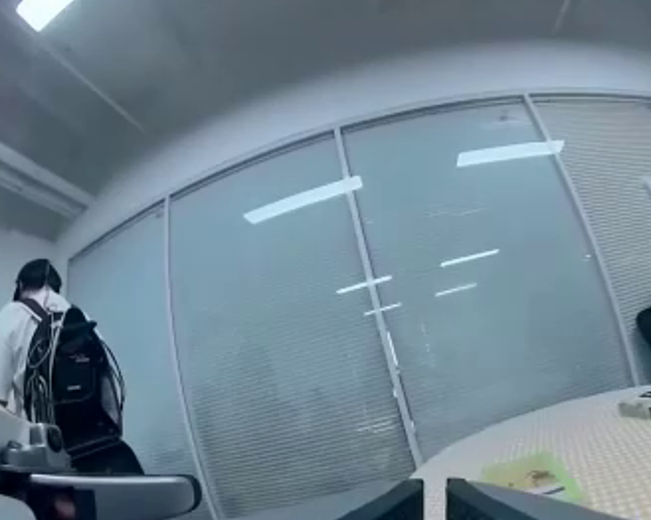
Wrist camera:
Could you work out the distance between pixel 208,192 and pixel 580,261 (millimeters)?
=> 2010mm
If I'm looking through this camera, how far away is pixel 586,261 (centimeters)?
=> 106.0cm
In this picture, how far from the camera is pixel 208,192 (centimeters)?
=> 183.6cm
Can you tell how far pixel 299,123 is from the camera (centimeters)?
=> 179.7cm
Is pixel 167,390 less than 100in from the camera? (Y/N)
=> Y
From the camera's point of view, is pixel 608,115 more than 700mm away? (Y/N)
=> Y
